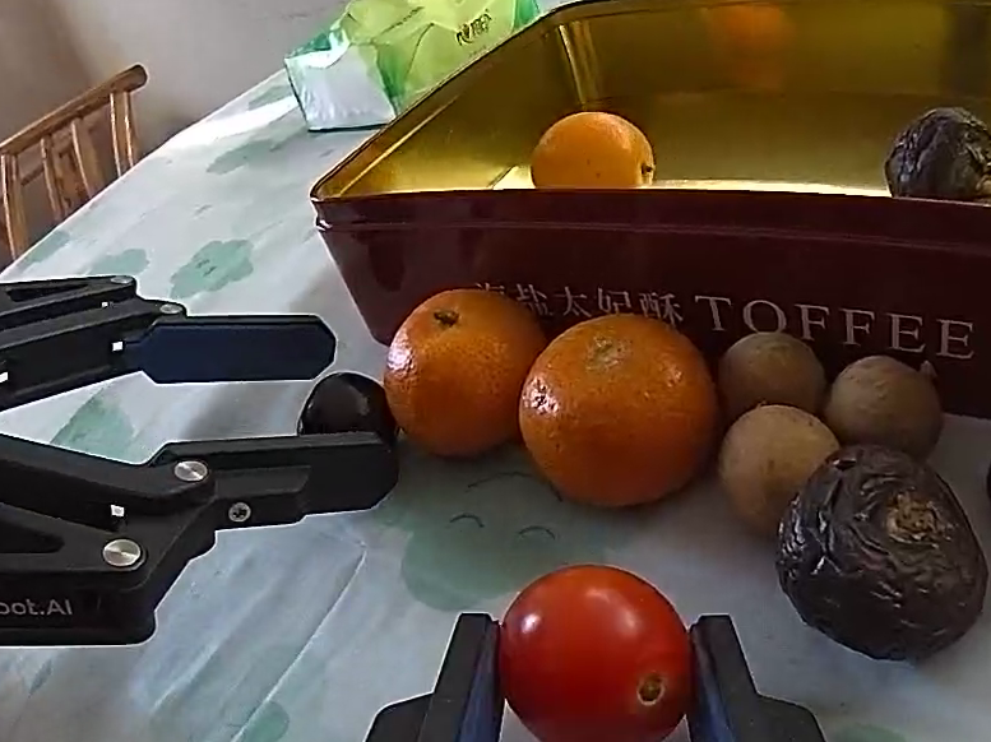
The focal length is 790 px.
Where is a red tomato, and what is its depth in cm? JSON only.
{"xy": [592, 650], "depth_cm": 10.3}
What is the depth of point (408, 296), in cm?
21.4
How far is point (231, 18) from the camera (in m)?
1.323
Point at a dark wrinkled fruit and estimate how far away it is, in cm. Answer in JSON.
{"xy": [883, 564], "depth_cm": 11.2}
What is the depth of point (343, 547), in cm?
17.8
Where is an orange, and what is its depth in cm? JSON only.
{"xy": [620, 397], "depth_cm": 14.8}
